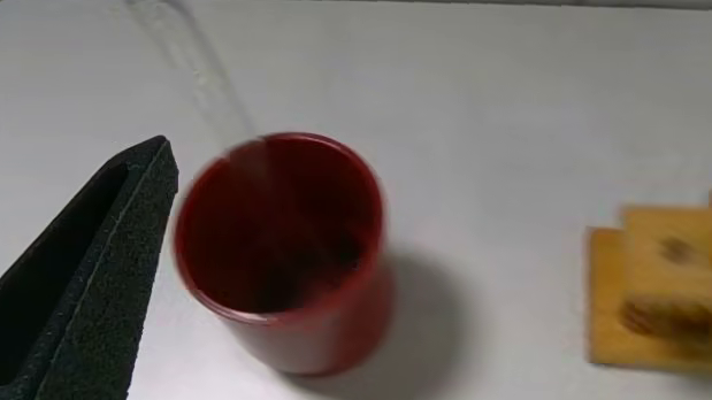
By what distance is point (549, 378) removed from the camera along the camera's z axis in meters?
0.333

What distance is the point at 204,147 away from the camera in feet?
1.406

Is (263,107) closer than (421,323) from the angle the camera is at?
No

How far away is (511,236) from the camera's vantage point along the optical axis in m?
0.373

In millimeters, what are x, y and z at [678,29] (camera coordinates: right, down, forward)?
(191, -101, 423)

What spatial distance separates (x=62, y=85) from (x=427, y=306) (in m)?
0.270

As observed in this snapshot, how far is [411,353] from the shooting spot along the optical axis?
349 millimetres

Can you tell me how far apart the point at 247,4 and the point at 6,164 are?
17.5 cm

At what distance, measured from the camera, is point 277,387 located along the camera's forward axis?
35.0 cm

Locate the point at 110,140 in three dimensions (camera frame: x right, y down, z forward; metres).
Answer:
(-0.141, -0.035, 0.440)

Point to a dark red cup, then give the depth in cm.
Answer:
(282, 253), 35.9 cm

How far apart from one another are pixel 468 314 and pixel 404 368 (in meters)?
0.040

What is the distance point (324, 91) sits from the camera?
17.21 inches

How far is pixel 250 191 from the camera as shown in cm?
32.4

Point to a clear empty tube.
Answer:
(196, 67)

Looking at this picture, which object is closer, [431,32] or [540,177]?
[540,177]

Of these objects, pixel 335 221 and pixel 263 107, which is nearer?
pixel 335 221

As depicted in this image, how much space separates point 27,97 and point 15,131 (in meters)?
0.026

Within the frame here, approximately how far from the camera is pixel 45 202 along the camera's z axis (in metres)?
0.423
